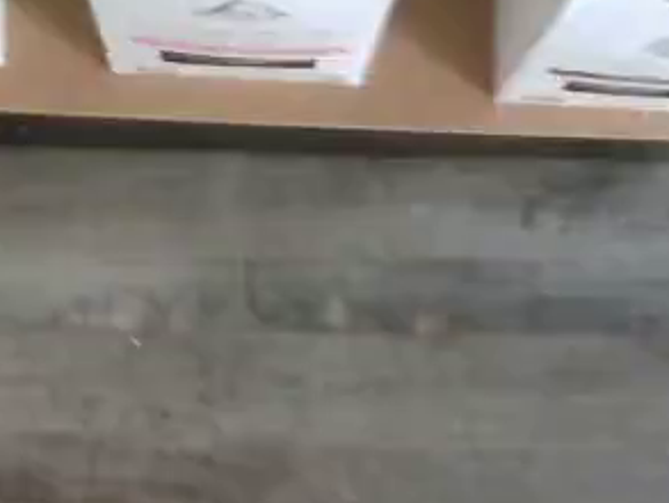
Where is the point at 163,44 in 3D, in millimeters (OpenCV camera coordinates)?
(-74, -89, 606)

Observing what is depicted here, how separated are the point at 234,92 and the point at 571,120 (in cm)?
16.4

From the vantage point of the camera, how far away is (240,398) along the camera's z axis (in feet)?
2.34

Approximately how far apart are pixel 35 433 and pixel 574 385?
11.16 inches

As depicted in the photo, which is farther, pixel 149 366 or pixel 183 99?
pixel 149 366

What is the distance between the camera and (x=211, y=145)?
73.1 cm

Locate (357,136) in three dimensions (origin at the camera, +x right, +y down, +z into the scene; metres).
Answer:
(0.012, -0.058, 0.709)

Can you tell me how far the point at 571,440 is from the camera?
2.372 feet

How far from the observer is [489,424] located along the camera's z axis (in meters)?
0.72

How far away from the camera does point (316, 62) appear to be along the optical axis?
632 mm

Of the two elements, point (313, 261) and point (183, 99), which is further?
point (313, 261)

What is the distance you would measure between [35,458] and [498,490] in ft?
0.79

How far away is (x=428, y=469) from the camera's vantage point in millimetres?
714

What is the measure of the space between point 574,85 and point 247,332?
21.0 centimetres

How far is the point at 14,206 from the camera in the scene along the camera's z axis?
0.72m

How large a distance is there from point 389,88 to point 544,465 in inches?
8.40

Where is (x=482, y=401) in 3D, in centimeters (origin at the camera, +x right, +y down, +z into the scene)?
(7.9, 7.9, 72.3)

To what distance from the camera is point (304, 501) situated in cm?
70.5

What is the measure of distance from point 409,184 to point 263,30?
0.18m

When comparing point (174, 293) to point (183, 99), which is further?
point (174, 293)

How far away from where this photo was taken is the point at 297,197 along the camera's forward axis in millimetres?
734
